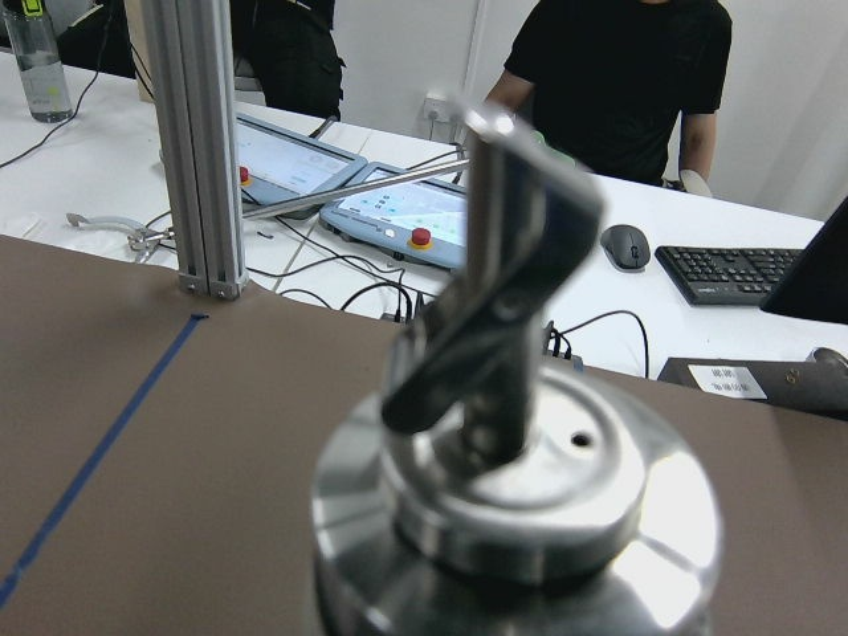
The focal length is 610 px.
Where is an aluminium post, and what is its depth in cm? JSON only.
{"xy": [200, 147], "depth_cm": 54.7}
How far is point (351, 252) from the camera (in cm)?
92.8
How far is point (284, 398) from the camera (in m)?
0.57
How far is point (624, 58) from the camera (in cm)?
142.0
